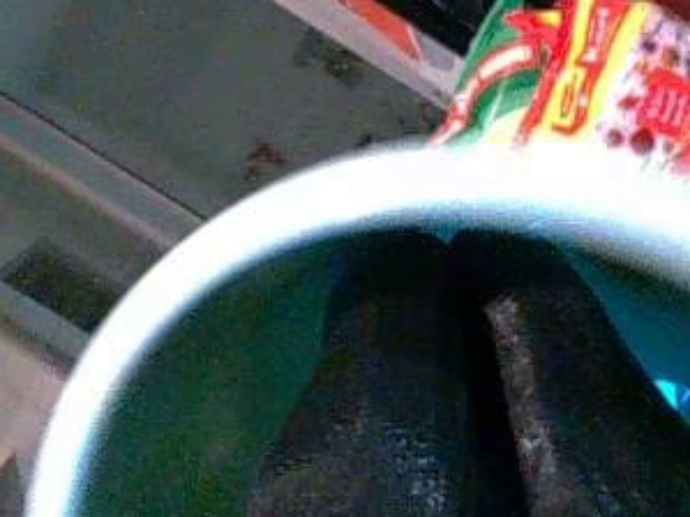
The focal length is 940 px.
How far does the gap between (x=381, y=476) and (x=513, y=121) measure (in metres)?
0.439

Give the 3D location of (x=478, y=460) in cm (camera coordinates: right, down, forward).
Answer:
(0.9, 1.4, 6.3)

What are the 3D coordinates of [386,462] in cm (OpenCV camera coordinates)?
(0.3, 1.3, 6.0)

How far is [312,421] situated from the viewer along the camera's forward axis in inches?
2.56

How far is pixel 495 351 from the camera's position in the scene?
0.073 meters

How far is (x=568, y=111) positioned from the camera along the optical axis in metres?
0.409

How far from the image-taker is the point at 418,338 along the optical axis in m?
0.071

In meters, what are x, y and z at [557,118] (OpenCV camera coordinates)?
(0.096, -0.064, 0.414)

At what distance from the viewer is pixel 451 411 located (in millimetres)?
64

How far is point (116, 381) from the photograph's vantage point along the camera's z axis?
0.079m

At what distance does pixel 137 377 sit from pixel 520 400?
33 mm

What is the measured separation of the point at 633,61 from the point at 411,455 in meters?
0.357

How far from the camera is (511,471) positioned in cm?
6.5

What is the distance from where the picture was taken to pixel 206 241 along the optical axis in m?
0.074

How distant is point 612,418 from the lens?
0.202 feet

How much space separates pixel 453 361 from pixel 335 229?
0.013m
